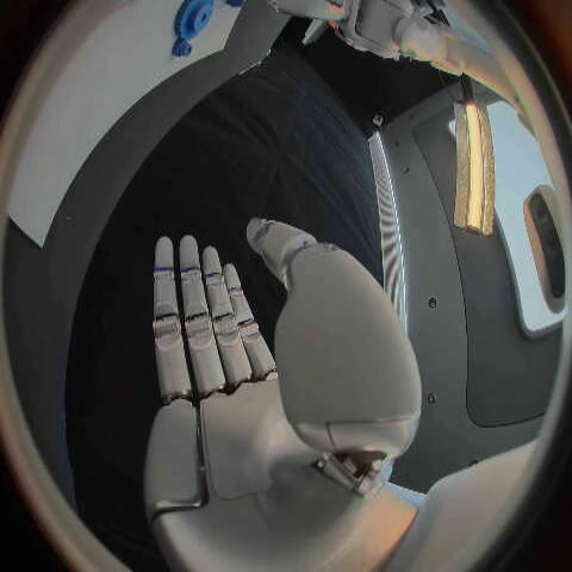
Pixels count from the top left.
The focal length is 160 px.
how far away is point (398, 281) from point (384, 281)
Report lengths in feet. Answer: Around 0.6 ft
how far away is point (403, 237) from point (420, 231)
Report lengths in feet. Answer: Around 0.6 ft
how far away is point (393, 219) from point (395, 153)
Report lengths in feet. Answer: Around 2.6 ft
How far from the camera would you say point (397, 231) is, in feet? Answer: Around 4.3 ft
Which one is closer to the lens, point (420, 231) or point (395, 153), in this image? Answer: Point (420, 231)
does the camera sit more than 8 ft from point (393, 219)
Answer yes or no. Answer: No
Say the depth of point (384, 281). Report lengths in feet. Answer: Around 3.9 ft
